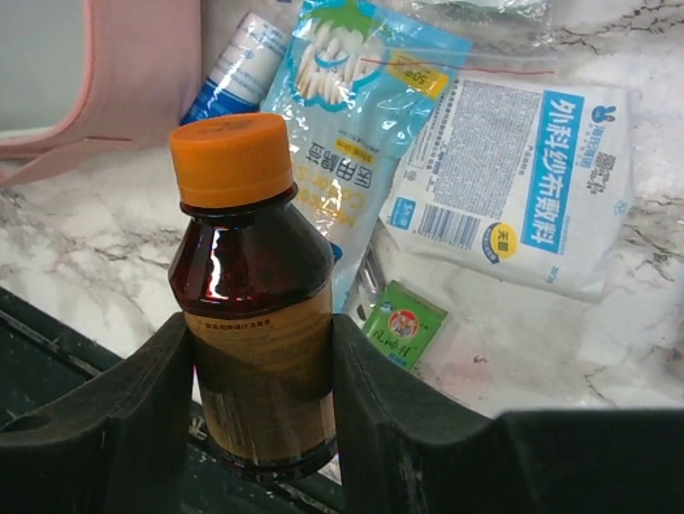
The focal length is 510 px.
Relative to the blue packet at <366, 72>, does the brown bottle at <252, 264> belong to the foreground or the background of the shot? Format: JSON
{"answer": "the foreground"}
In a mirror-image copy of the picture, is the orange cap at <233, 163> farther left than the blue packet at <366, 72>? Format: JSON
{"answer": "no"}
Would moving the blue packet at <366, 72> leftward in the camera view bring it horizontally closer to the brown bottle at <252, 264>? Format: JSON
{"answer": "yes"}
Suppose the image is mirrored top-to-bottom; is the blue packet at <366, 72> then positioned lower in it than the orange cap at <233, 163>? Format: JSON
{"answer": "yes"}
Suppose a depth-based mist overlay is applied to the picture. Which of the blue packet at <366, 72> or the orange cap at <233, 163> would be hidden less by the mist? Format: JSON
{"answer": "the orange cap"}
